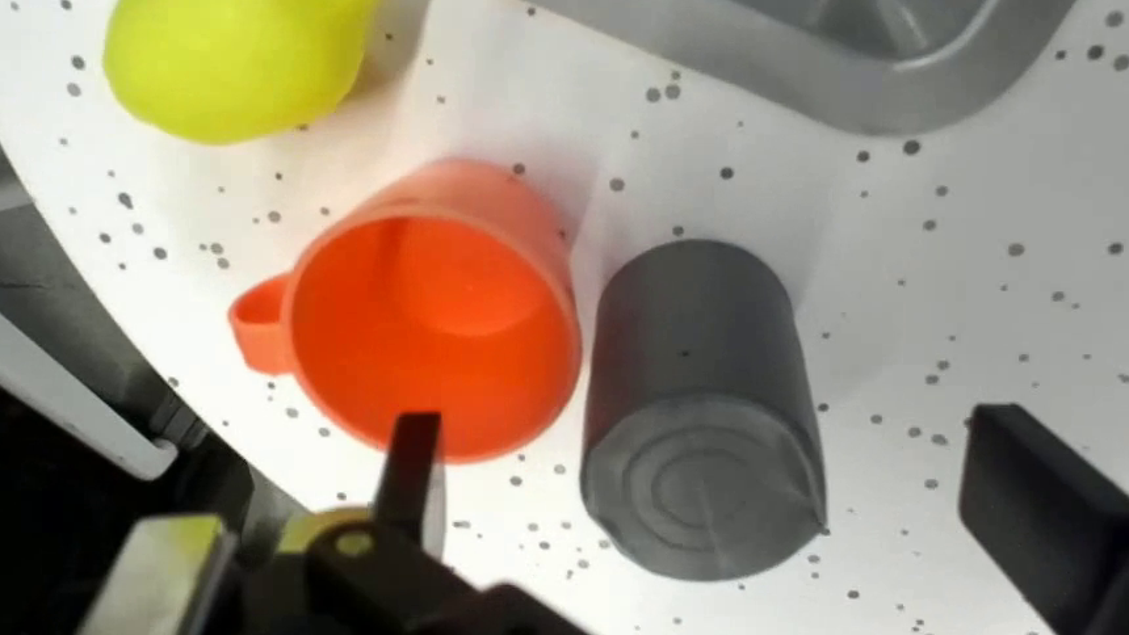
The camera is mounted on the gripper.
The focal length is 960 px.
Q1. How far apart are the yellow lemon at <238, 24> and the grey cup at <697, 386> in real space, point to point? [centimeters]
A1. 9.9 centimeters

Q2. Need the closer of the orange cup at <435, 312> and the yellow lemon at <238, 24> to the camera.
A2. the yellow lemon

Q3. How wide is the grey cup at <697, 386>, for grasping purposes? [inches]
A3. 1.6 inches

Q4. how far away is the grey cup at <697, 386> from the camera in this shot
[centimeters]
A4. 16.2 centimeters

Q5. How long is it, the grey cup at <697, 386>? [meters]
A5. 0.071 meters

